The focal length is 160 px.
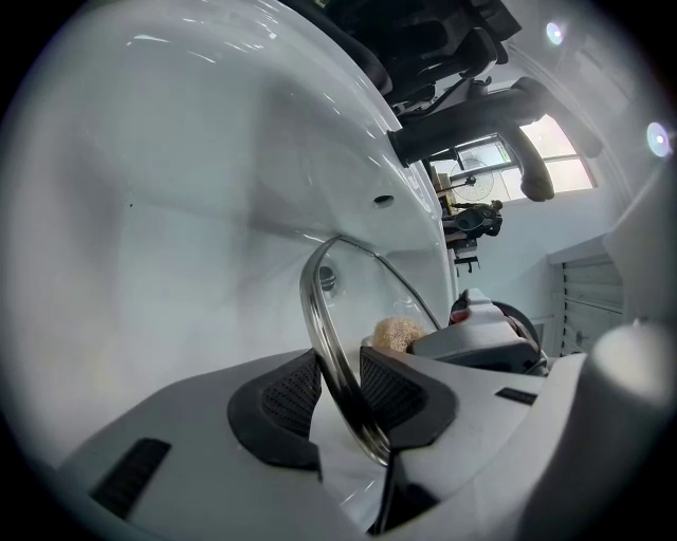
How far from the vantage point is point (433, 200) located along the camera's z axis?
12.03 inches

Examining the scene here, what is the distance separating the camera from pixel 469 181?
221.9 cm

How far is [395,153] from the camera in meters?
0.136

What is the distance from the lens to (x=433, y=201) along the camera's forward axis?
306mm

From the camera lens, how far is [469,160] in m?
2.721

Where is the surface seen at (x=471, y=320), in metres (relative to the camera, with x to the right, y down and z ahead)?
(0.097, 0.037, 0.096)

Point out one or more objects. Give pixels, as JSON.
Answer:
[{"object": "glass pot lid", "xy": [373, 294]}]

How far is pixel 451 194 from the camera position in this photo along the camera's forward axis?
9.277ft

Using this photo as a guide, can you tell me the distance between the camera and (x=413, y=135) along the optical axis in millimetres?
119

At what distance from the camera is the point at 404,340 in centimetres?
10.5
